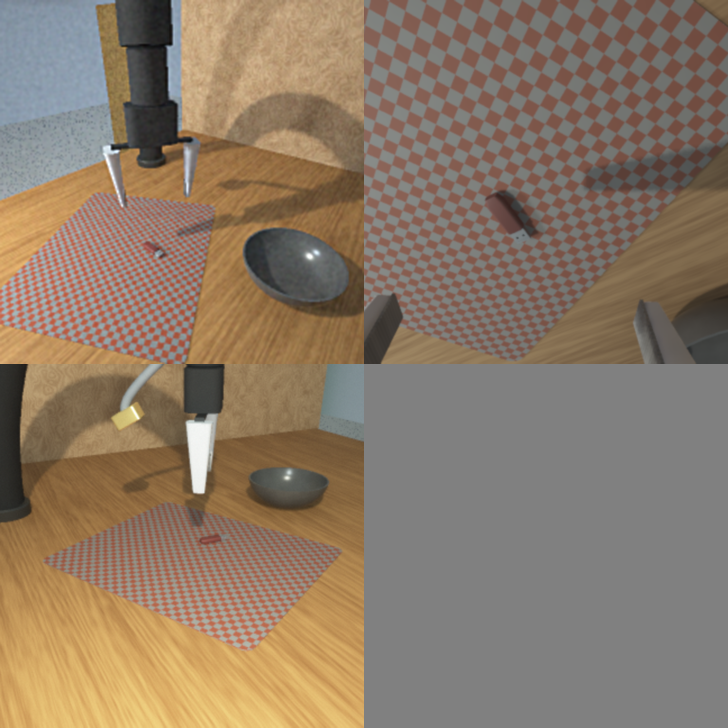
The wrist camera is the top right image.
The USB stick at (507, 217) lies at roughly 0.206 m from the camera.
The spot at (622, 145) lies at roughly 0.187 m from the camera.
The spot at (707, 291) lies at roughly 0.258 m from the camera.
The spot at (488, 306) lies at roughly 0.268 m from the camera.
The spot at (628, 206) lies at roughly 0.210 m from the camera.
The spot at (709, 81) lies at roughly 0.166 m from the camera.
